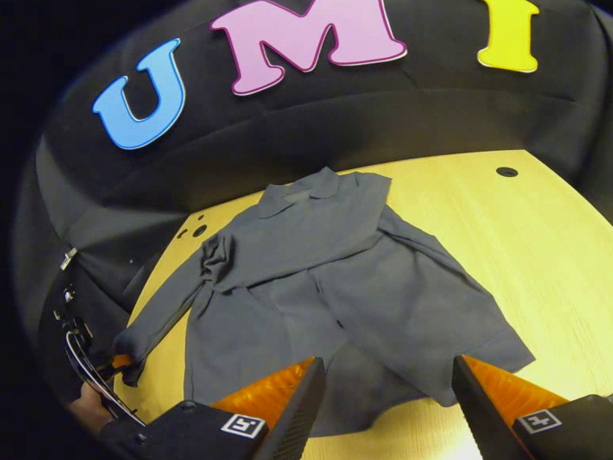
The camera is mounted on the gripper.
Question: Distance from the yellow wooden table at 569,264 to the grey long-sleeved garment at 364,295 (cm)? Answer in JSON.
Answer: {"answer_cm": 31.8}

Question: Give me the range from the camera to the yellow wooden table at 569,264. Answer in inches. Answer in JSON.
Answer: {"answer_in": 8.4}

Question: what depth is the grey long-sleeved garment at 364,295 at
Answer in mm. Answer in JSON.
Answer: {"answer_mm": 319}

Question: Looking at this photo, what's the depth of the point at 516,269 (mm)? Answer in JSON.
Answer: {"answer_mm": 257}

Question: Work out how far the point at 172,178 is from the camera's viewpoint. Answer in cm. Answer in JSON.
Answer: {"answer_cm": 71.8}

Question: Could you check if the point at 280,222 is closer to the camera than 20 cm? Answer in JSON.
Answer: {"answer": false}

